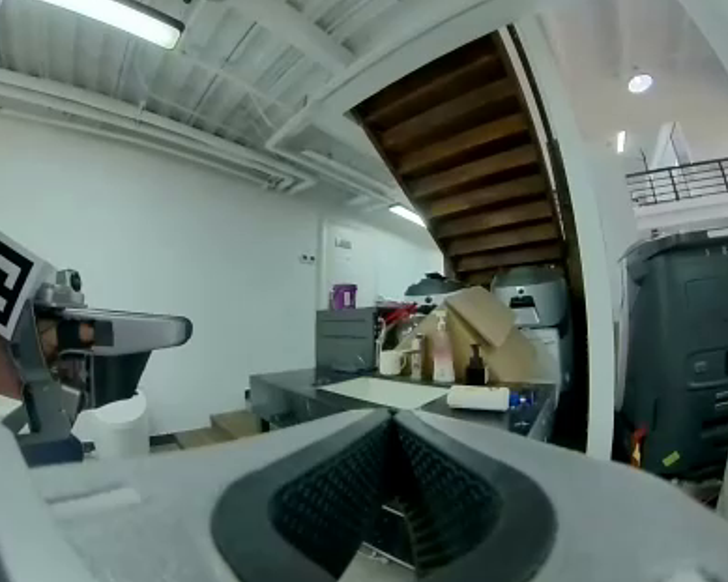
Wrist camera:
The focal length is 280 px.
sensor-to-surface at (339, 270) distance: 3.58 m
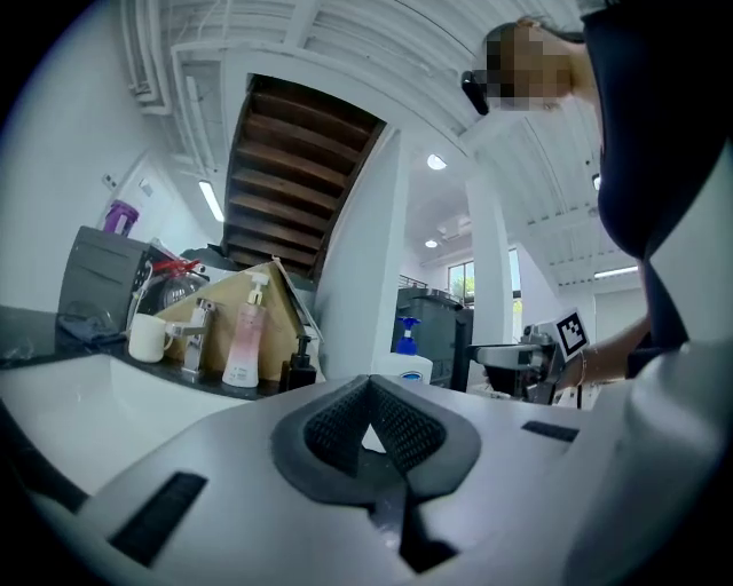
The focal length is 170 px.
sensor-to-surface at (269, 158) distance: 1.25 m
